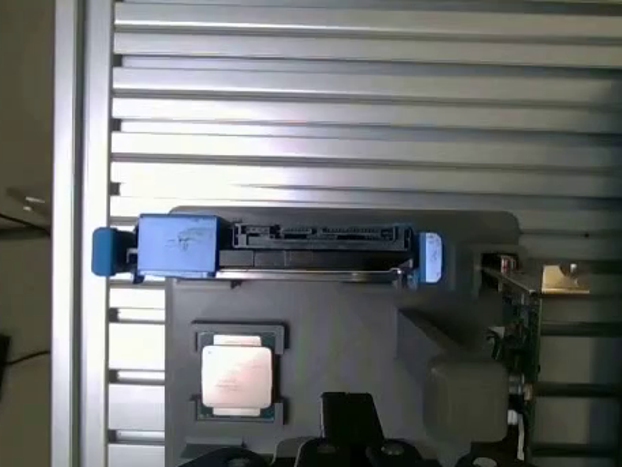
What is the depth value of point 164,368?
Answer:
Point 164,368 is at a depth of 33.7 centimeters.
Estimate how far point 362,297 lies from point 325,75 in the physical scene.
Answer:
From point 325,75 to point 362,297 it is 14.0 centimeters.
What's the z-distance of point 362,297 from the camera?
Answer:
The picture puts point 362,297 at a depth of 32.8 centimeters.
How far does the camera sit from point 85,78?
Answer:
The estimated depth of point 85,78 from the camera is 34.3 centimeters.
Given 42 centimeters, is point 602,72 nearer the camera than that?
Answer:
yes
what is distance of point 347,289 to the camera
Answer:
The distance between the lens and point 347,289 is 32.8 centimeters.
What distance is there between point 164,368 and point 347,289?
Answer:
In the real scene, point 164,368 and point 347,289 are separated by 12.7 centimeters, point to point.
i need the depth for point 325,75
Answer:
From where the picture was taken, point 325,75 is about 33.9 centimeters away.
